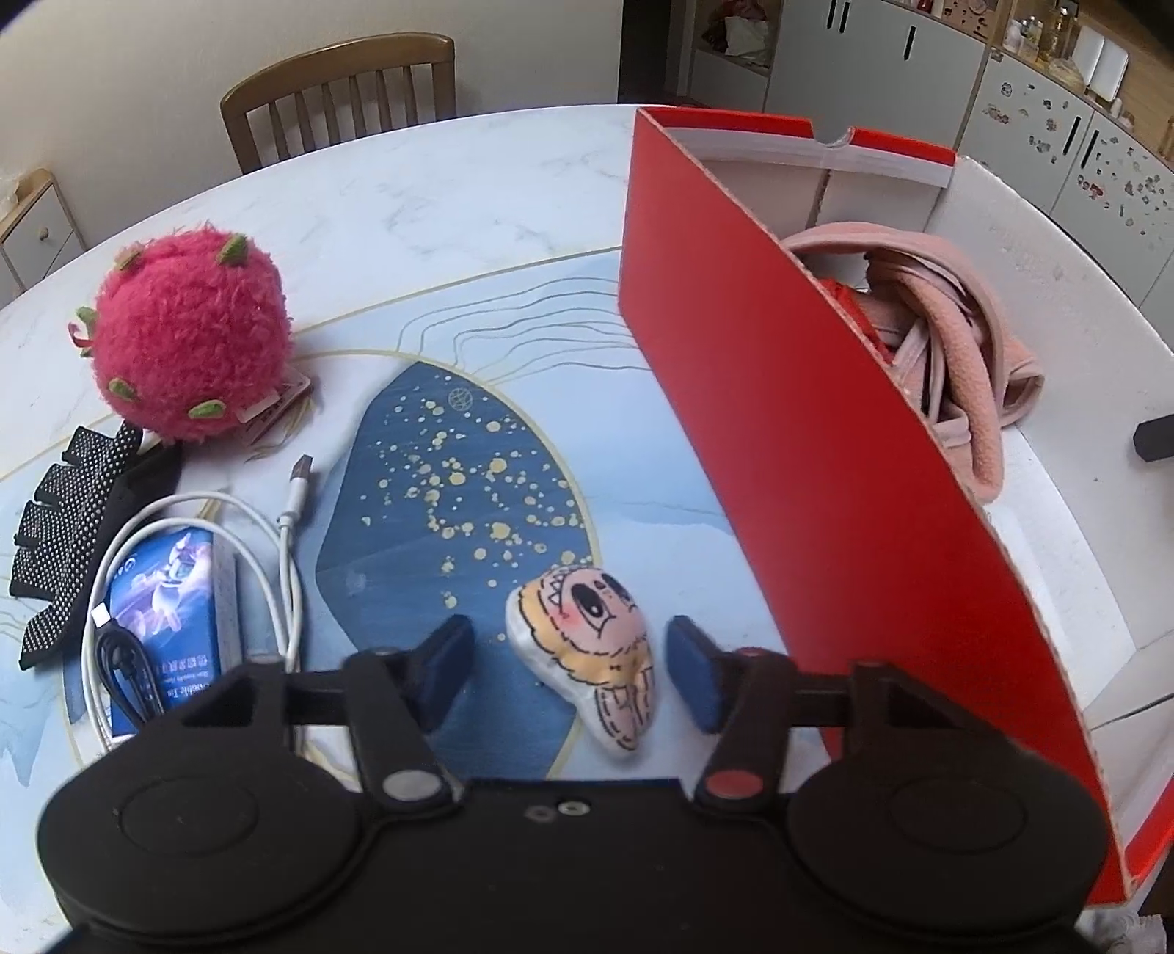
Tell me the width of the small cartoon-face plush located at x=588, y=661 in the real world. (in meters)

0.032 m.

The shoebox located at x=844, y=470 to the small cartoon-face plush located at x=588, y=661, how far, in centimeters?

7.8 cm.

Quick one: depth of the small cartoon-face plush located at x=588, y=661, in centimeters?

13.5 cm.

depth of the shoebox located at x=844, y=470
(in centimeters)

11.5 cm.

